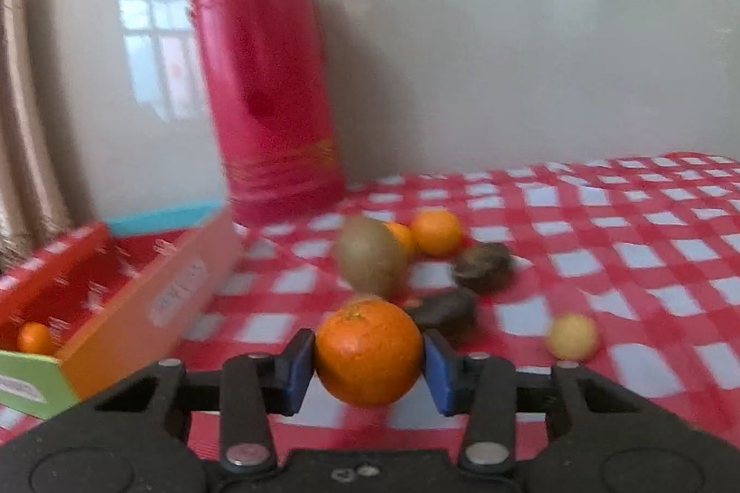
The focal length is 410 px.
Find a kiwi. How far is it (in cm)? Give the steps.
Location: (371, 259)
Edges: (334, 245), (407, 269)
Span in the image = √((407 - 334)² + (269 - 245)²) = 77 px
True span ≈ 5.1 cm
Distance from the camera = focal length · true span / span in the image = 410 · 5.1 / 77 = 27.2 cm
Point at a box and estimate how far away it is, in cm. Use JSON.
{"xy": [117, 304], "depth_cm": 20.2}
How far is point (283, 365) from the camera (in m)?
0.101
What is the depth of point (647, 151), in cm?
48.1
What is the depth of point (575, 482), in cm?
4.6
